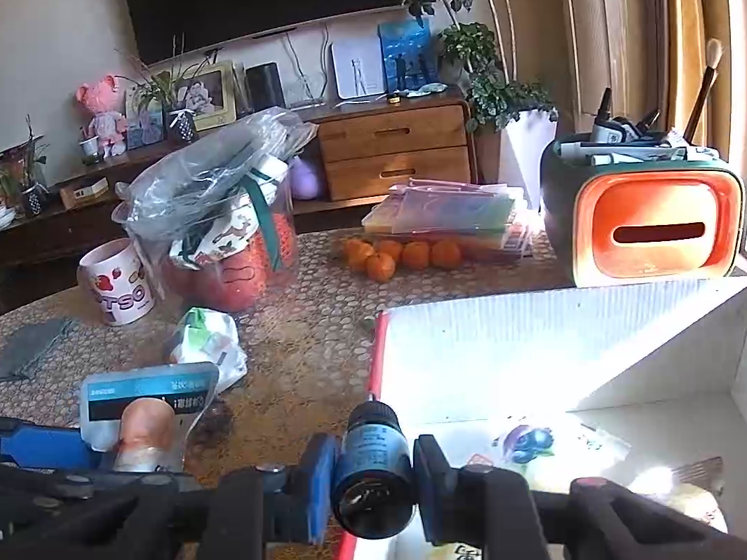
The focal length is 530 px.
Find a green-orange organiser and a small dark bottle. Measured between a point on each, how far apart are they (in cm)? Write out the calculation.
Green-orange organiser: at (645, 216), depth ≈ 43.5 cm
Small dark bottle: at (372, 467), depth ≈ 12.0 cm
Difference in the image plane ≈ 28.5 cm
Depth difference = 43.5 - 12.0 = 31.5 cm
Total distance = sqrt(difference in the image plane^2 + depth difference^2) = sqrt(28.5^2 + 31.5^2) = 42.5 cm
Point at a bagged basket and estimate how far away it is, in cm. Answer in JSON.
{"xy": [224, 223], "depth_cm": 56.8}
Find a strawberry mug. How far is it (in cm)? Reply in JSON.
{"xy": [120, 282], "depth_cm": 62.0}
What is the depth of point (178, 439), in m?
0.186
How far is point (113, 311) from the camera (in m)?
0.635
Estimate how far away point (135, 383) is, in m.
0.196
